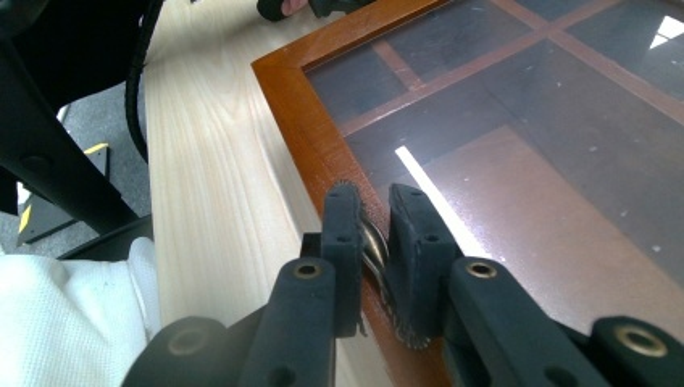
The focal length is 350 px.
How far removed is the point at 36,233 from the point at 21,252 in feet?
0.250

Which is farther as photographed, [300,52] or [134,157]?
[134,157]

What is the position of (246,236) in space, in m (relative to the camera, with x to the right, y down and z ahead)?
(-0.055, 0.025, 0.204)

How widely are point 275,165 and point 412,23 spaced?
0.117 meters

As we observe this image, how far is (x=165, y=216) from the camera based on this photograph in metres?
0.227

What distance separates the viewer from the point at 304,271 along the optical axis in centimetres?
7.2

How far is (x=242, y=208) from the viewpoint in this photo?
21.6 centimetres

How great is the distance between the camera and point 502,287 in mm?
64

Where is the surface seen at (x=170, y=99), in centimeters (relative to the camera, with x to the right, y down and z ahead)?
(-14.5, -8.0, 29.6)

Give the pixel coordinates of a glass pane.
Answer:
(515, 128)

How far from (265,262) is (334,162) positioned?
0.084m

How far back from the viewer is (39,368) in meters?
0.224

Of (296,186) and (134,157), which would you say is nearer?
(296,186)

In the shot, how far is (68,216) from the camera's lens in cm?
119.4

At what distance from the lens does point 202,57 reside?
31.9 centimetres

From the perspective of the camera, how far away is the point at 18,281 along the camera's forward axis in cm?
25.9

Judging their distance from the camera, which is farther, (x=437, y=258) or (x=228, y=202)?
(x=228, y=202)

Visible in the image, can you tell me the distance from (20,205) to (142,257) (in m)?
1.399
